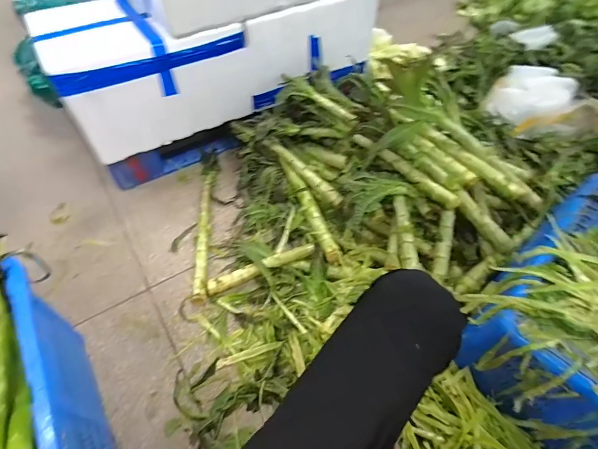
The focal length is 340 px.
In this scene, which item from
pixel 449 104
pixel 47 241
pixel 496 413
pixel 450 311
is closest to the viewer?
pixel 450 311

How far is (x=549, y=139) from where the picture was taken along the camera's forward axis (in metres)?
1.376

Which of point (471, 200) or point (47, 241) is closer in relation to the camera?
point (471, 200)

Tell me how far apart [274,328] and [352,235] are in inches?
14.54

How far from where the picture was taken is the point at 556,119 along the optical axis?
1288 mm

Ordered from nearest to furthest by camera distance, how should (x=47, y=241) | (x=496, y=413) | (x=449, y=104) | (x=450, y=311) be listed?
(x=450, y=311), (x=496, y=413), (x=449, y=104), (x=47, y=241)

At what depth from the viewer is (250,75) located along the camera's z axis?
1442 mm

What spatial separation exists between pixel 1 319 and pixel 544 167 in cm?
163.6

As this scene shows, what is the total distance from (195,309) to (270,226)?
36.9 cm

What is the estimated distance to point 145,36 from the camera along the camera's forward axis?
3.320 feet

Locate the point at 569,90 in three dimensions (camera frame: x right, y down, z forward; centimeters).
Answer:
(96.9, -47.8, 122.1)

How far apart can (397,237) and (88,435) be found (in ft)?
2.745

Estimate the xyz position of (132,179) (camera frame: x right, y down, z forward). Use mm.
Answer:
(-644, -173, 1288)

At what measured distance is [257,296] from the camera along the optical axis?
1025 millimetres

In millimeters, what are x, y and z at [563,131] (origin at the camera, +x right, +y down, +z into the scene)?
(1006, -354, 1295)

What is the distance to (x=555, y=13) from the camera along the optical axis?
1.864 metres

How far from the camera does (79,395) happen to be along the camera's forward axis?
68.2 centimetres

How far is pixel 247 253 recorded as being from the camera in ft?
3.629

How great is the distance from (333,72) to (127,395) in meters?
1.164

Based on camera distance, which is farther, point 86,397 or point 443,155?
point 443,155

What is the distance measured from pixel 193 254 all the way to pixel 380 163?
2.213 ft

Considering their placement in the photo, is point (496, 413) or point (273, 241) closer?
point (496, 413)

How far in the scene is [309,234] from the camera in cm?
107.6
